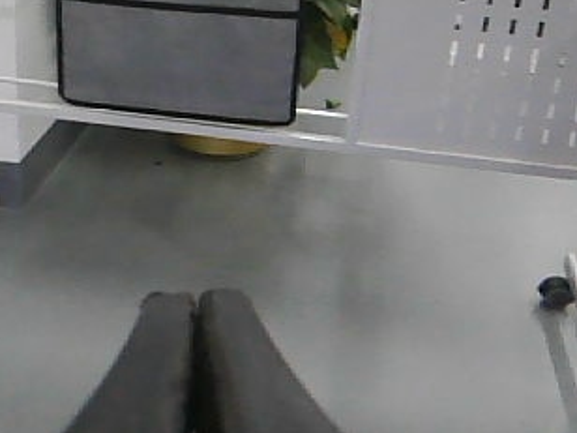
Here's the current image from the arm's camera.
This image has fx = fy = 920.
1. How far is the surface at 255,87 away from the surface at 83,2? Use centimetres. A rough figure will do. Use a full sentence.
In the real scene, the surface at 255,87 and the surface at 83,2 are separated by 31 centimetres, point to point.
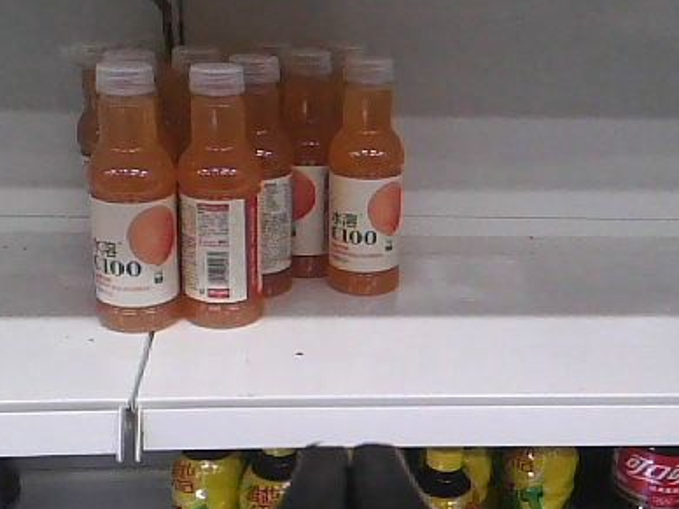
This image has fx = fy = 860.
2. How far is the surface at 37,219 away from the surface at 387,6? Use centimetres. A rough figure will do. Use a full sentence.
In the real scene, the surface at 37,219 and the surface at 387,6 are separated by 40 centimetres, point to point.
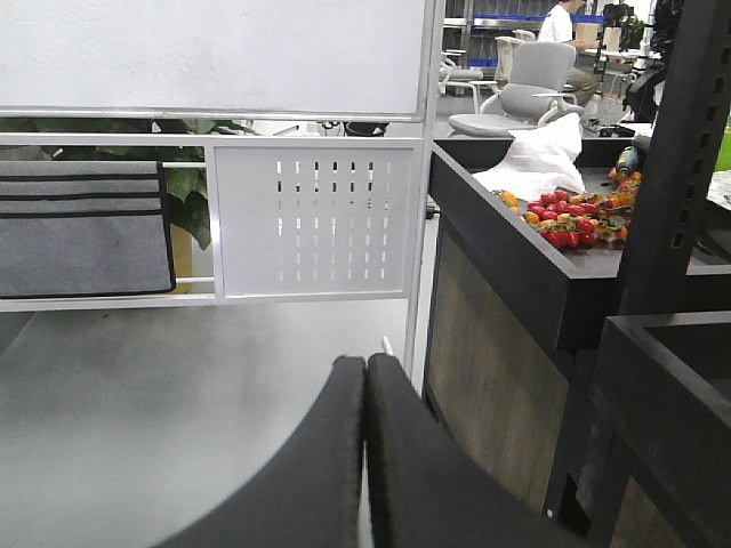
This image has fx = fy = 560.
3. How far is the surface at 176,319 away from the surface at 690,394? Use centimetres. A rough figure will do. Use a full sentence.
In the real scene, the surface at 176,319 and the surface at 690,394 are separated by 179 centimetres, point to point.
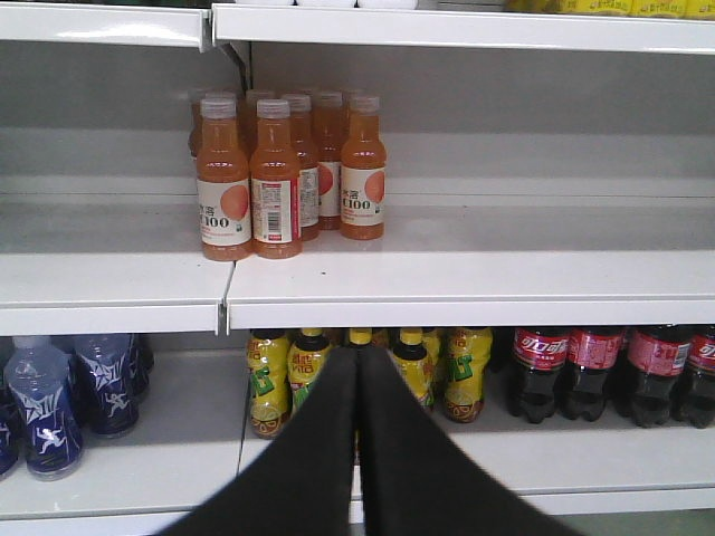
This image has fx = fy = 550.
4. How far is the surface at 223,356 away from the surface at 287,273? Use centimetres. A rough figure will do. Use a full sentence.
In the real scene, the surface at 223,356 and the surface at 287,273 are separated by 41 centimetres, point to point.
